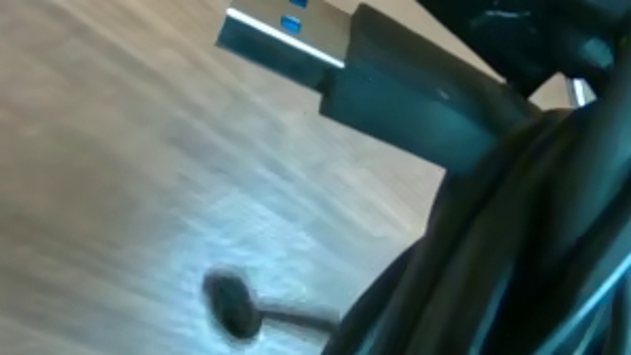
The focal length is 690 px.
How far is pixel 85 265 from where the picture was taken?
0.194 meters

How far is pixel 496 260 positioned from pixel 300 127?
16.5cm

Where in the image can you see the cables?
(539, 339)

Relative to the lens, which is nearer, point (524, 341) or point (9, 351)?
point (524, 341)

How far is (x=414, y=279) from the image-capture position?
7.8 centimetres

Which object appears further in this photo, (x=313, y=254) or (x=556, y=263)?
(x=313, y=254)

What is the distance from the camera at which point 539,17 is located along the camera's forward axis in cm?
9.6

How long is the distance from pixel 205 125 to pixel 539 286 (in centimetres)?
15.0

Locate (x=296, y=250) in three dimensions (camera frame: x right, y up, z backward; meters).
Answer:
(-0.007, -0.026, -0.245)

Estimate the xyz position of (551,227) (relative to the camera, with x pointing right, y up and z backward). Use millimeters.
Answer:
(26, -6, -76)

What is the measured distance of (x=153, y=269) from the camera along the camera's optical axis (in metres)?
0.208

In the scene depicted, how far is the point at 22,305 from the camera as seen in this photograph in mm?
184

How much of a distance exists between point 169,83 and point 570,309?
5.92 inches

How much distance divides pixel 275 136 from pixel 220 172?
0.076ft

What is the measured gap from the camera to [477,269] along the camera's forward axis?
0.244 feet

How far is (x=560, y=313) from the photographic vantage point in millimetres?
74

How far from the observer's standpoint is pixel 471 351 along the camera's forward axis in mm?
72
